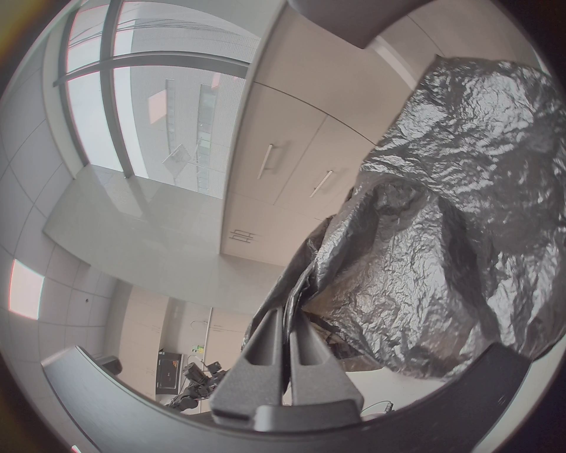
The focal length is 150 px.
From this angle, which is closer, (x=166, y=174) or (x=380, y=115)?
(x=380, y=115)

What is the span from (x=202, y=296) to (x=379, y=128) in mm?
1378

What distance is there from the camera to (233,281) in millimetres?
1169

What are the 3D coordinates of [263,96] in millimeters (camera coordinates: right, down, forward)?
(-51, -341, 326)

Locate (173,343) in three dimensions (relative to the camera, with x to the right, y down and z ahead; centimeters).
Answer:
(-180.4, 192.5, 179.6)

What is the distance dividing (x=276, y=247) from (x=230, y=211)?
0.46 metres

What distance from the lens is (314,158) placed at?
1.589 ft

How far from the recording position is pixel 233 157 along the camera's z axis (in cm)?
49.4

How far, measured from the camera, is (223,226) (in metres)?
0.89

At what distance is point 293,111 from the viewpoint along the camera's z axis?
1.180 feet

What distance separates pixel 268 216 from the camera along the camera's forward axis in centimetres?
79.0

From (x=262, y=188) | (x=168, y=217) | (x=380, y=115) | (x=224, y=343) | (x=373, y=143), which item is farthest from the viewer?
(x=224, y=343)

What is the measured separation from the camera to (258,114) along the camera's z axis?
1.219 ft

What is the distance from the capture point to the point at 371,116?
341 millimetres

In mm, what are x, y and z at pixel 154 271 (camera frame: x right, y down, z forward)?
(-979, 345, 927)

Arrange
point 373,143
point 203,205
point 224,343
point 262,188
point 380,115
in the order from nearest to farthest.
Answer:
point 380,115, point 373,143, point 262,188, point 203,205, point 224,343

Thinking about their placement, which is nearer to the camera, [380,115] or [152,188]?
[380,115]

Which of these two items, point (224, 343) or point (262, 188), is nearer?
point (262, 188)

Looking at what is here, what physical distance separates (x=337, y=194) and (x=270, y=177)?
288 mm

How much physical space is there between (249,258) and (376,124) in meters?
1.25

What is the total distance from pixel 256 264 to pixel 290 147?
107.9cm

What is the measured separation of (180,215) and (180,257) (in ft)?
1.30

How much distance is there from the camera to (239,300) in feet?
3.67
